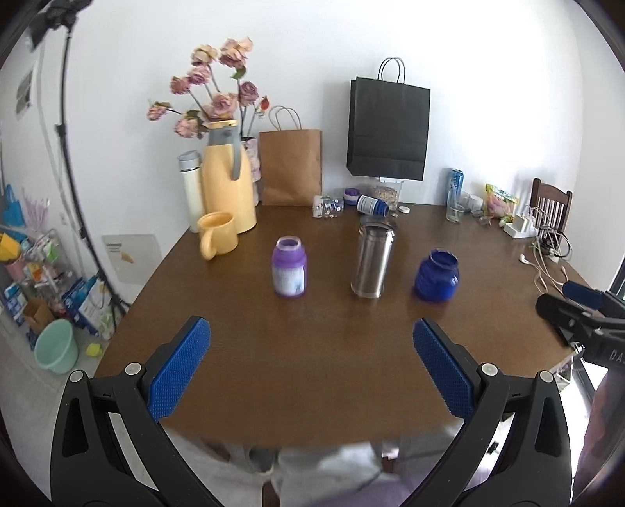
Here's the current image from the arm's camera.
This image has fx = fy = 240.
What is the position of the purple-capped jar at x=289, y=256 in cm, measured from the camera along the axes x right, y up, z backward? -> (-3.4, -1.1, -39.4)
